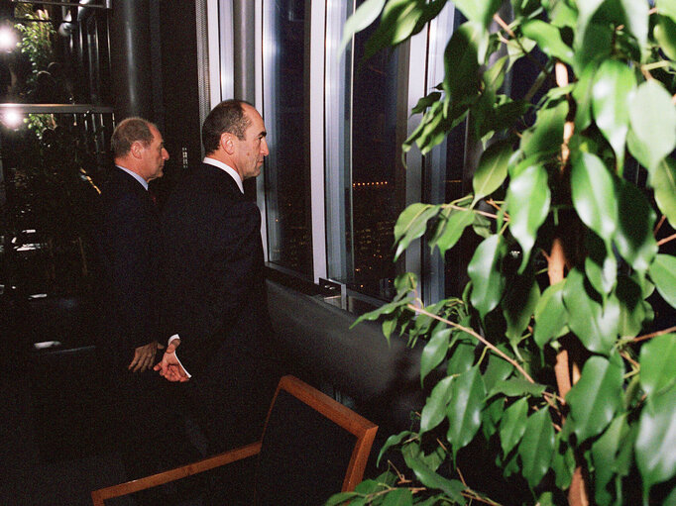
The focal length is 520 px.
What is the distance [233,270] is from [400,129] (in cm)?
92

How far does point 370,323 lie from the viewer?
79.0 inches

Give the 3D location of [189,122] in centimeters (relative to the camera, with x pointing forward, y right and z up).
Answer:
(450, -130, 114)

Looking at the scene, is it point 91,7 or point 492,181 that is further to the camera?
point 91,7

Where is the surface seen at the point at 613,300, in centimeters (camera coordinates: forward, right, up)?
(57, 31, -5)

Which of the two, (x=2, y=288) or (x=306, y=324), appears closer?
(x=306, y=324)

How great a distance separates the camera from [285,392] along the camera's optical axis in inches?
66.0

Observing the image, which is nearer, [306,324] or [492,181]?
[492,181]

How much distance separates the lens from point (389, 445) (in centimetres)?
87

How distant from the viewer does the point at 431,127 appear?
0.75 m

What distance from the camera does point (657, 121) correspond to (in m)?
0.42

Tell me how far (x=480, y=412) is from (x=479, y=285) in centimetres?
19

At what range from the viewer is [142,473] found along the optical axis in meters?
2.61

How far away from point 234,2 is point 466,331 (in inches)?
142

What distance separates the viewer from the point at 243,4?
3641 mm

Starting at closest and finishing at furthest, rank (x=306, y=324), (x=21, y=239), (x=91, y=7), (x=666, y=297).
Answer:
(x=666, y=297)
(x=306, y=324)
(x=21, y=239)
(x=91, y=7)

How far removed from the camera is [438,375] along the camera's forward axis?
1.52 meters

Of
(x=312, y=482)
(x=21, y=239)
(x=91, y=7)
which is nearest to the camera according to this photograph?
(x=312, y=482)

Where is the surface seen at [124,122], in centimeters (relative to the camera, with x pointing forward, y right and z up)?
(278, -115, 71)

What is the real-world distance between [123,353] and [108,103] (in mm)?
4346

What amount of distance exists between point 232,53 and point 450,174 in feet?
9.21

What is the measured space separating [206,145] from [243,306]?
66 centimetres

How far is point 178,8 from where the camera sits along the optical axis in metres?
4.62
